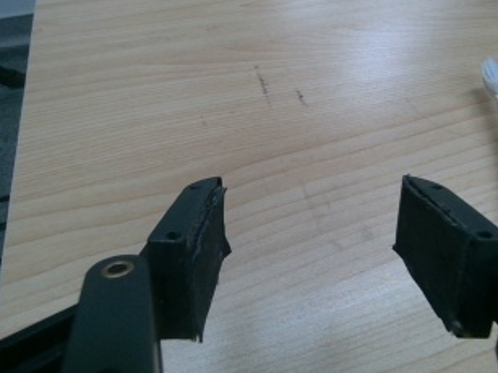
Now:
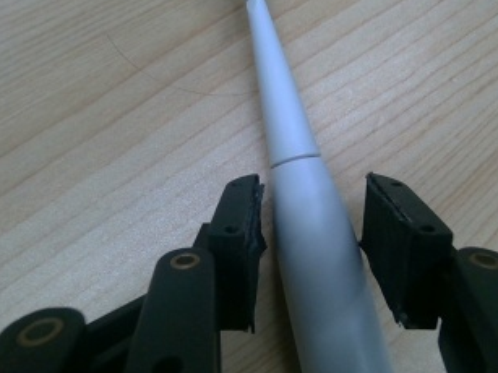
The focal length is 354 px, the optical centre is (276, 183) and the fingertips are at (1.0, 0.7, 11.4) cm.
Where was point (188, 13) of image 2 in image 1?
[452, 99]
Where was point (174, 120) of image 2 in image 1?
[444, 143]
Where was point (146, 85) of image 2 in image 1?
[428, 124]
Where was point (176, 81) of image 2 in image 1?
[445, 127]
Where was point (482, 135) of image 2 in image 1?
out of view
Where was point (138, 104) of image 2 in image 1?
[424, 132]
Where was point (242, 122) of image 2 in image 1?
[487, 153]
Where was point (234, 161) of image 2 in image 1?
[483, 170]
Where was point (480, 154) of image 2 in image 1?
out of view
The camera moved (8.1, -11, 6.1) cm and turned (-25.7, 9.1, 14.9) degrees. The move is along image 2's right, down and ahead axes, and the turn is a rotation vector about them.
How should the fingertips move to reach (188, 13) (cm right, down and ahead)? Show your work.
In image 1: (452, 99)
Lens distortion: small
With the camera's turn undone = (452, 99) rotated by (25.7, -9.1, -14.9) degrees = (368, -138)
Shift in x = 368 - 188 = 180 px
Pixels from centre = 368 - 276 = 92 px
Depth = (focal length · move right - pixels from centre · move ahead) / shift = (354 · 8.1 - 92 · 6.1) / 180 = (2867.4 - 561.2) / 180 = 2306.2 / 180 = 12.8 cm
Right of the camera = (x - centre x) · depth / focal length = (188 - 276) · 12.8 / 354 = -3.2 cm
Down from the camera = (y - centre y) · depth / focal length = (13 - 183) · 12.8 / 354 = -6.1 cm
From the fingertips = (right, down, depth) - fingertips = (-3.2, -6.1, 12.8) - (1.0, 0.7, 11.4) = (-4.2, -6.8, 1.4) cm
Between the fingers? no
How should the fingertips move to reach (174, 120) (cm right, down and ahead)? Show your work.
In image 1: (444, 143)
Lens distortion: small
With the camera's turn undone = (444, 143) rotated by (25.7, -9.1, -14.9) degrees = (365, -73)
Shift in y = -73 - 120 = -193 px
Pixels from centre = -73 - 183 = -256 px
Depth = (focal length · move down - pixels from centre · move ahead) / shift = (354 · (-11) - (-256) · 6.1) / (-193) = (-3894 - (-1561.6)) / (-193) = -2332.4 / (-193) = 12.1 cm
Right of the camera = (x - centre x) · depth / focal length = (174 - 276) · 12.1 / 354 = -3.5 cm
Down from the camera = (y - centre y) · depth / focal length = (120 - 183) · 12.1 / 354 = -2.2 cm
From the fingertips = (right, down, depth) - fingertips = (-3.5, -2.2, 12.1) - (1.0, 0.7, 11.4) = (-4.5, -2.9, 0.7) cm
Between the fingers? no
